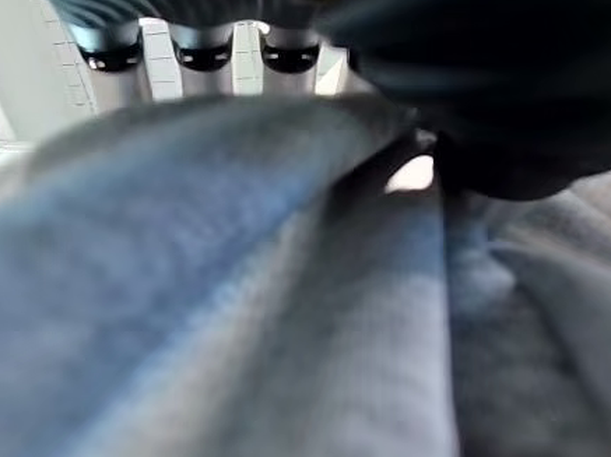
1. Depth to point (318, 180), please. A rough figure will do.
8cm
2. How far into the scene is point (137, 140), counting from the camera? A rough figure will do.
7cm
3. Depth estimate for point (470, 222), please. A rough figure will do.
9cm
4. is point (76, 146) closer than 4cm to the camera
No
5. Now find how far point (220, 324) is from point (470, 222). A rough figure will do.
5cm
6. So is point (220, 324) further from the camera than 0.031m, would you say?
Yes
